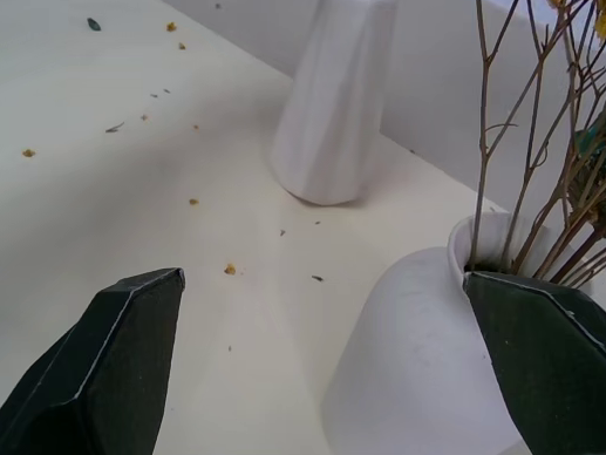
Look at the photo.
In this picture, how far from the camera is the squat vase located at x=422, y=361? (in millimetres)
166 mm
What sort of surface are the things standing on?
They are on a smooth, pale surface scattered with small dried plant bits.
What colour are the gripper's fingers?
Black
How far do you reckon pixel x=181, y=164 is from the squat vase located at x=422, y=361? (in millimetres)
261 mm
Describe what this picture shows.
Two white vases, one holding dried stems, stand on a pale surface littered with bits of dried plant, with two dark gripper fingers in the foreground.
